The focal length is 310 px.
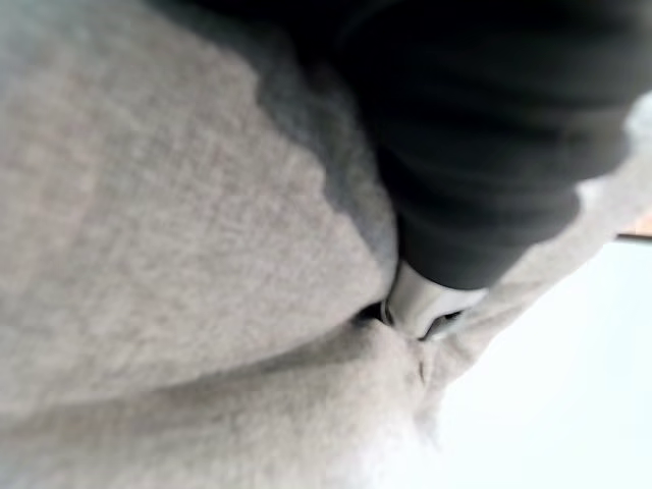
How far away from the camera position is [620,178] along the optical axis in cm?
8.5

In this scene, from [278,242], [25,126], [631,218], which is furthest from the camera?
[631,218]

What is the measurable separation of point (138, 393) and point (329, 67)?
73mm

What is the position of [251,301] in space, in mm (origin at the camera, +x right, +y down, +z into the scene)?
(-18, 10, 66)

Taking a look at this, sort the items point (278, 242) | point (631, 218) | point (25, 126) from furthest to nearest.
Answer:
1. point (631, 218)
2. point (278, 242)
3. point (25, 126)

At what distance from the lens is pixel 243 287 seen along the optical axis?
64 mm

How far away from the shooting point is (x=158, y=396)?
2.43 inches

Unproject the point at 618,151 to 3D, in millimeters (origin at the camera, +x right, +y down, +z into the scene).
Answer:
(53, -19, 58)

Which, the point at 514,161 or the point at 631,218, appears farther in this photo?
the point at 631,218

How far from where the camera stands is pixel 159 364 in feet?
0.198

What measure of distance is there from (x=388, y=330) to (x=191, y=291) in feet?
0.190

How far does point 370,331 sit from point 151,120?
2.71 inches

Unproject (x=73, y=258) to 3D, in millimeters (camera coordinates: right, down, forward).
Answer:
(-39, 1, 47)

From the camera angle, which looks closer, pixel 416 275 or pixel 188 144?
pixel 188 144

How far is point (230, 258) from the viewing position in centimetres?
6.0

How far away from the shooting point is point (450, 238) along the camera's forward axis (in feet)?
0.221

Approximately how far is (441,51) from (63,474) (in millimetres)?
89

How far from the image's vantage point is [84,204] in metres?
0.046

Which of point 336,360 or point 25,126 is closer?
point 25,126

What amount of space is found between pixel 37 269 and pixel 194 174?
2.6cm

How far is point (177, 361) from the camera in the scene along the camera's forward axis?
0.062 metres

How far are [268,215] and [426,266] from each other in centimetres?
3.7

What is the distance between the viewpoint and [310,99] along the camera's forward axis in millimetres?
59
